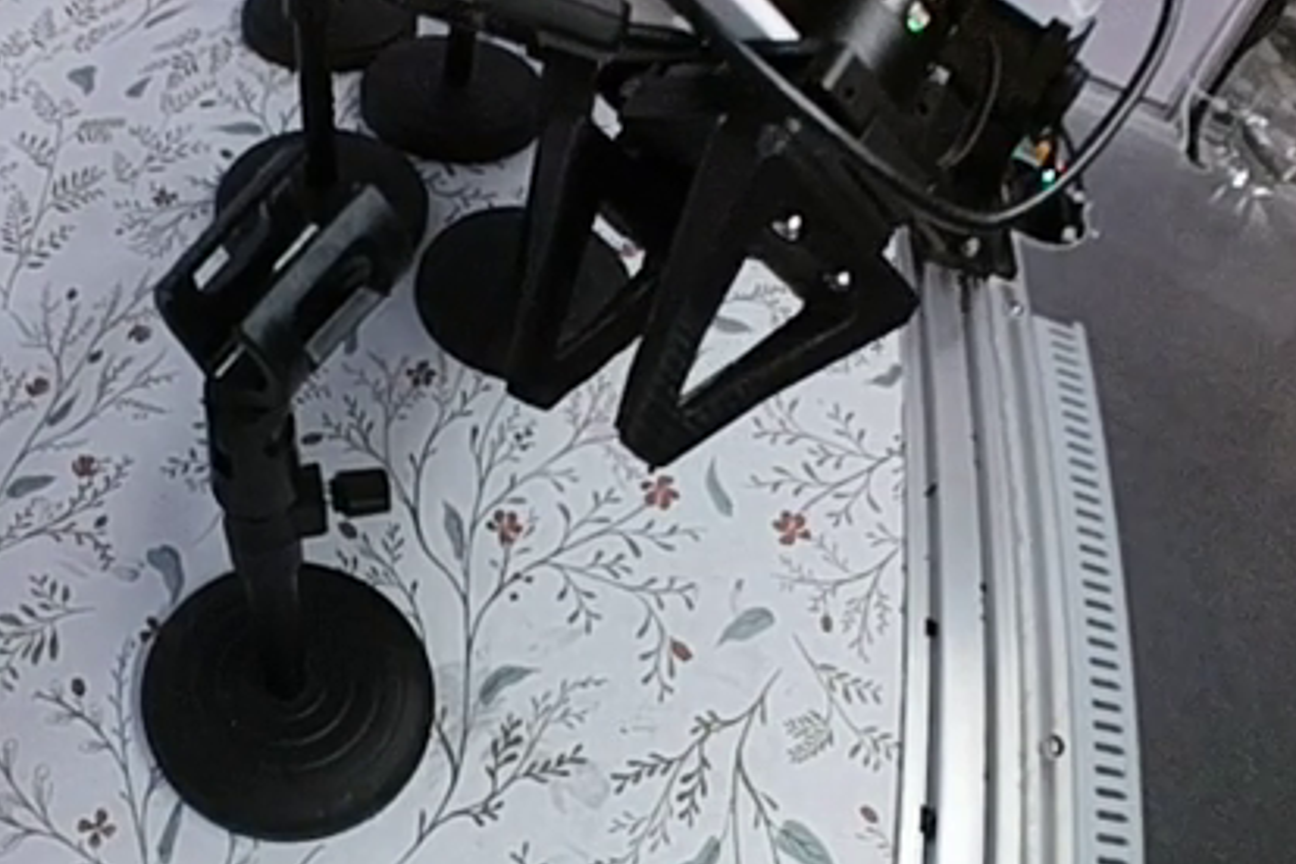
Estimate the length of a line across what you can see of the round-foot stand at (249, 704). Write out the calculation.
True size: about 11.0 cm
Endpoints: (142, 704), (433, 704)
Size in pixels = 433 - 142 = 291 px
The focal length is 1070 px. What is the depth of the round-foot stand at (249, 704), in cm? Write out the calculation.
Depth = focal length * true size / size in pixels = 1070 * 11.0 / 291 = 40.4 cm
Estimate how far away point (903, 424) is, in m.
0.53
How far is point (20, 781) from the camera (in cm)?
36.2
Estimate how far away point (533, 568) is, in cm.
44.9
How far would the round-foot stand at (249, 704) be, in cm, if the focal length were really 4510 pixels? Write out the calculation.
Depth = focal length * true size / size in pixels = 4510 * 11.0 / 291 = 170.5 cm
